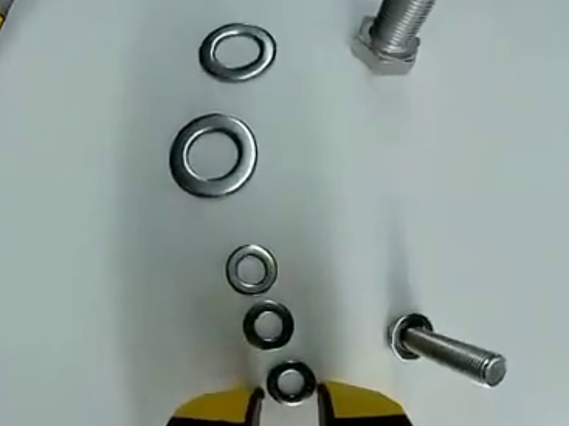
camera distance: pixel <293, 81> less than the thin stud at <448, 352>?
Nope
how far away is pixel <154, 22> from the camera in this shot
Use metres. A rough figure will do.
0.14 m
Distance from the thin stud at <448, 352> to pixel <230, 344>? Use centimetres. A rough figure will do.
8 cm
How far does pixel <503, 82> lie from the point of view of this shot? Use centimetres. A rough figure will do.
15 cm
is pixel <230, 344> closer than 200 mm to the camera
Yep
